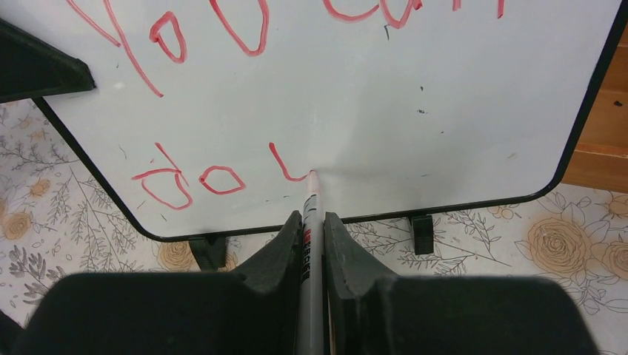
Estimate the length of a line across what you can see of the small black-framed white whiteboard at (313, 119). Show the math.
Real span ≈ 31.1 cm
Endpoints: (49, 119), (580, 119)
Span in pixels = 580 - 49 = 531 px
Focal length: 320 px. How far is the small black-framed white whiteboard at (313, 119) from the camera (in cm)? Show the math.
Distance = focal length · real span / span in pixels = 320 · 31.1 / 531 = 18.7 cm
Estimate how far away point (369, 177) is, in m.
0.211
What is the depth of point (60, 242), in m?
0.288
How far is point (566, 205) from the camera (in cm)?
23.3
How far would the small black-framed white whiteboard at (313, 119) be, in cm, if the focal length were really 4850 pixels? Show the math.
Distance = focal length · real span / span in pixels = 4850 · 31.1 / 531 = 284.1 cm
